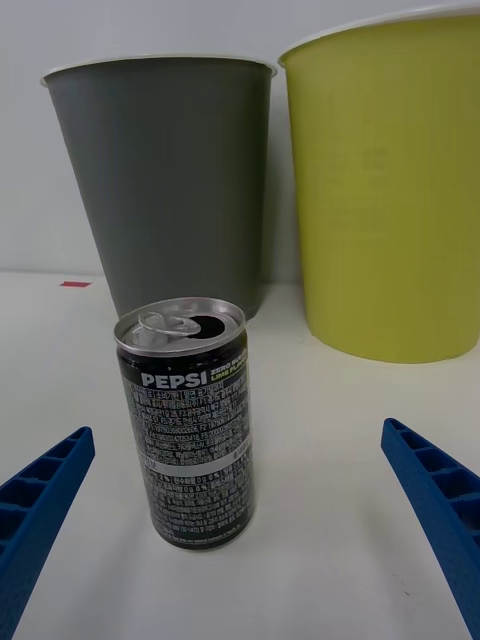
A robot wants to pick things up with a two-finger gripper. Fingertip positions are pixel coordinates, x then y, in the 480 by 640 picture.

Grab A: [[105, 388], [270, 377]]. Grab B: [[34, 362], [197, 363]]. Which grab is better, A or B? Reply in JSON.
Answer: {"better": "A", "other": "finger_hits_object"}

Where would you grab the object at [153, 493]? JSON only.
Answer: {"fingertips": [[99, 394], [271, 370]]}

